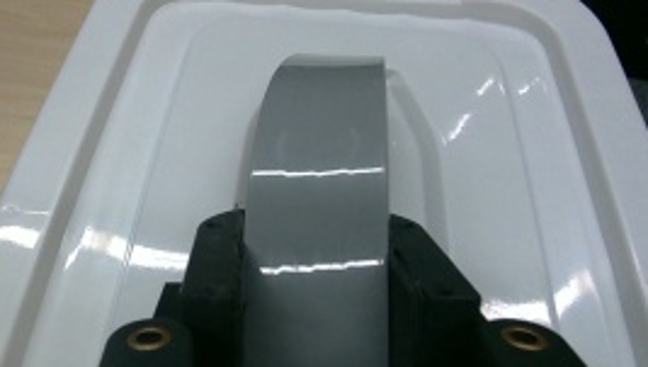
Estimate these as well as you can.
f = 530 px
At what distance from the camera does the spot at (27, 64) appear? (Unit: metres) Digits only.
0.233
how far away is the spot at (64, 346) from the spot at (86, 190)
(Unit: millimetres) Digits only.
55
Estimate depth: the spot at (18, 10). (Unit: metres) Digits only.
0.252
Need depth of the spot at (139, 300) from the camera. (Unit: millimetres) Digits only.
161
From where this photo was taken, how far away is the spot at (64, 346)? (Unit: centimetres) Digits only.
14.9
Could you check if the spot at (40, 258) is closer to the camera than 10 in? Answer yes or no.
yes
